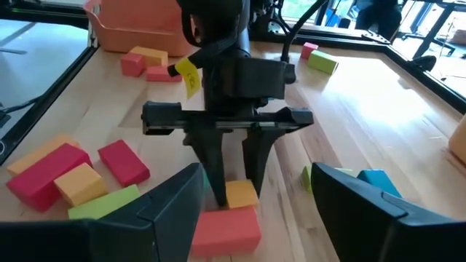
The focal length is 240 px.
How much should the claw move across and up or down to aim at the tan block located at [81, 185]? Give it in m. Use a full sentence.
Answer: You point straight at the tan block located at [81, 185] after moving 0.154m to the left and 0.067m down.
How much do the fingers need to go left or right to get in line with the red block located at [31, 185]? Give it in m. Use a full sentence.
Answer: The side-to-side move that centers the gripper on the red block located at [31, 185] is 0.195m to the left.
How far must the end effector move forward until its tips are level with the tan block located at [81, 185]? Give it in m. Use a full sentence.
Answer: The tan block located at [81, 185] lies ahead of the gripper tips, along the gripper axis, by 0.088m.
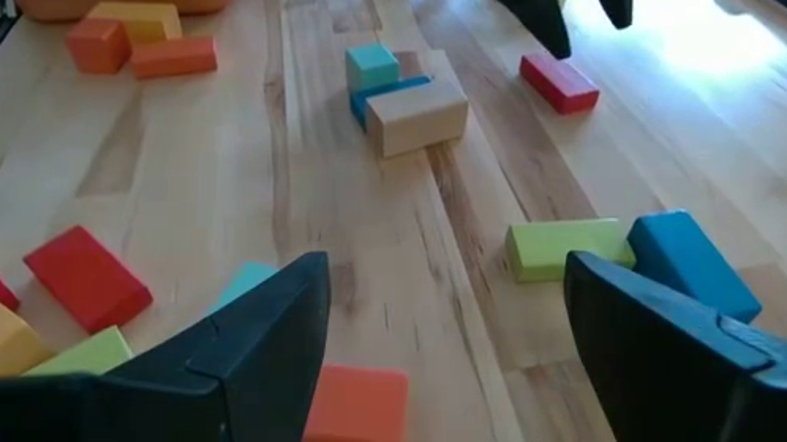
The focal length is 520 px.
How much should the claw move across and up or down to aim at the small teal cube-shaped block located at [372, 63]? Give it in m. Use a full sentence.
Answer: You point straight at the small teal cube-shaped block located at [372, 63] after moving 0.035m to the left and 0.008m up.
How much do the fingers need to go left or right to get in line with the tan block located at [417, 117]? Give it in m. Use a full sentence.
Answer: The side-to-side move that centers the gripper on the tan block located at [417, 117] is 0.004m to the left.
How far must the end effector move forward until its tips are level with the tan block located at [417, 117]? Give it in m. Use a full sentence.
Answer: The tan block located at [417, 117] lies ahead of the gripper tips, along the gripper axis, by 0.218m.
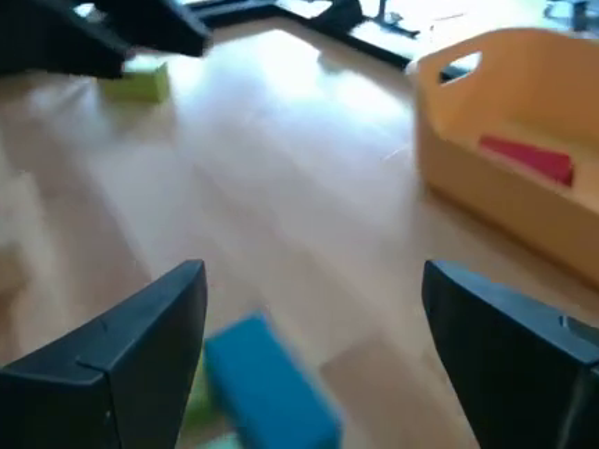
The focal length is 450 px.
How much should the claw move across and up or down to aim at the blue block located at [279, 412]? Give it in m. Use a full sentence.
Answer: You point straight at the blue block located at [279, 412] after moving 0.010m to the left and 0.075m down.
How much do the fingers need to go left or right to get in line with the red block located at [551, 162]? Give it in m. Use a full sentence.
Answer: The side-to-side move that centers the gripper on the red block located at [551, 162] is 0.172m to the right.
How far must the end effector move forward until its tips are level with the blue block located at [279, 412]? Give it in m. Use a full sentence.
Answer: The blue block located at [279, 412] lies ahead of the gripper tips, along the gripper axis, by 0.031m.
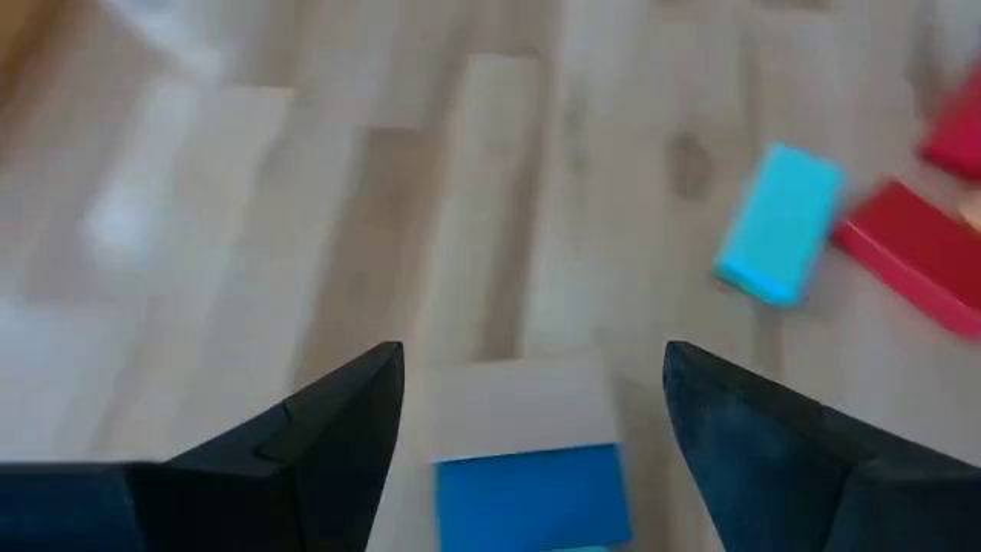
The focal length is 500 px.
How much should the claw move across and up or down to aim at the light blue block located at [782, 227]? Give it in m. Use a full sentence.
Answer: You point straight at the light blue block located at [782, 227] after moving 0.100m to the right and 0.010m up.
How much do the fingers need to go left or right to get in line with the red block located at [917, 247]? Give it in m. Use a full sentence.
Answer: The side-to-side move that centers the gripper on the red block located at [917, 247] is 0.146m to the right.
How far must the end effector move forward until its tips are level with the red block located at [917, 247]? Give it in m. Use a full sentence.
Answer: The red block located at [917, 247] lies ahead of the gripper tips, along the gripper axis, by 0.079m.
